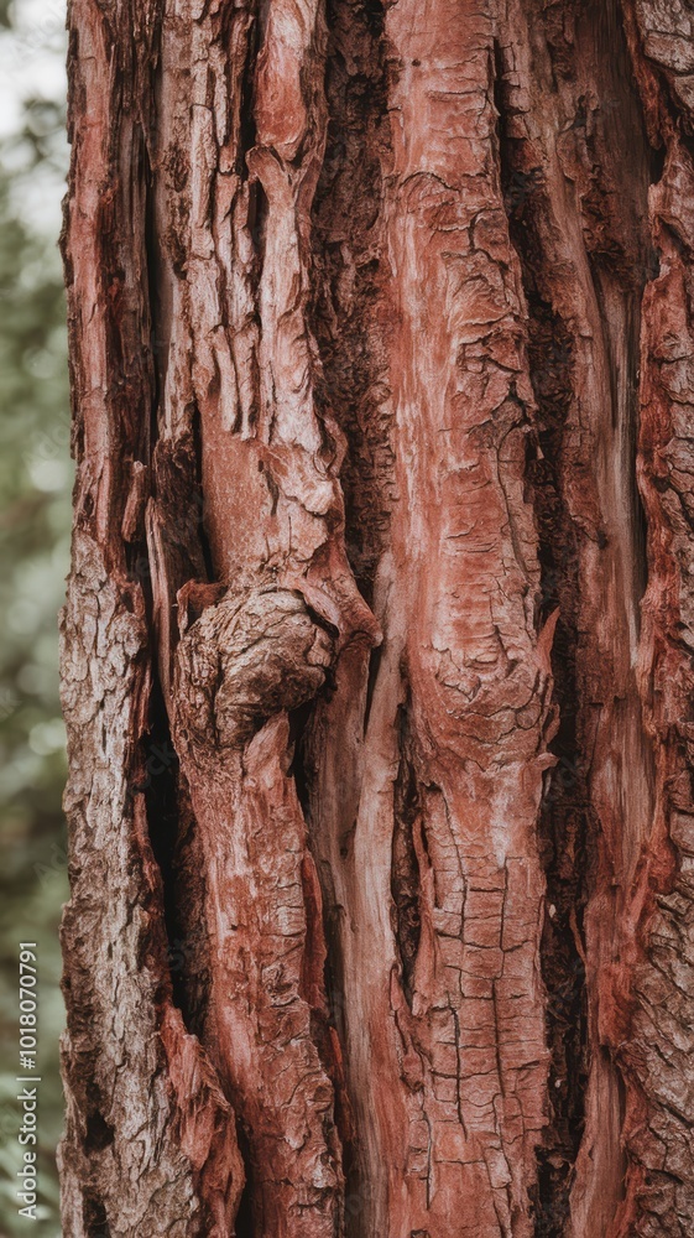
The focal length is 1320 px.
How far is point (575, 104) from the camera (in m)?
0.95
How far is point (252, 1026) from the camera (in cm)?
89.2
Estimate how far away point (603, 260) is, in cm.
95.9
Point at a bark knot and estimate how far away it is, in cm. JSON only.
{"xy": [248, 666], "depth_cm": 86.6}
